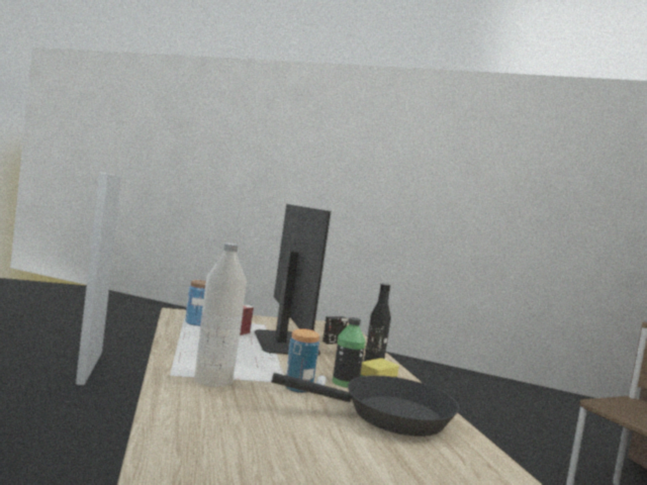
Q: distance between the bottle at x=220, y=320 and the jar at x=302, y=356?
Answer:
198 mm
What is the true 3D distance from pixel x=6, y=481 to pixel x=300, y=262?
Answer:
1494 mm
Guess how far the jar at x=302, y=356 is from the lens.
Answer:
1120 mm
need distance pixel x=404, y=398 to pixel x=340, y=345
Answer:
195 mm
